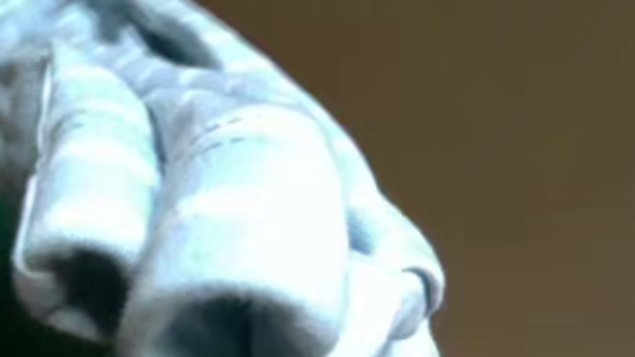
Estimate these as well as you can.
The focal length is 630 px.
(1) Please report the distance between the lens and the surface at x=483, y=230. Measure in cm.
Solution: Estimated at 37.0 cm.
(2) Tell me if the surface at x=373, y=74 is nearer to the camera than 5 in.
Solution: nope
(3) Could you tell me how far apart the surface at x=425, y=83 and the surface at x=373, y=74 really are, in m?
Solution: Best guess: 0.026 m.
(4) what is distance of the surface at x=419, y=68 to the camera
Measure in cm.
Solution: It's roughly 30.8 cm from the lens.
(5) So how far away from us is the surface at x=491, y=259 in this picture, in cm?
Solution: I'd say 38.5 cm.
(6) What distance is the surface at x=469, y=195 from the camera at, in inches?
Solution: About 13.9 in.
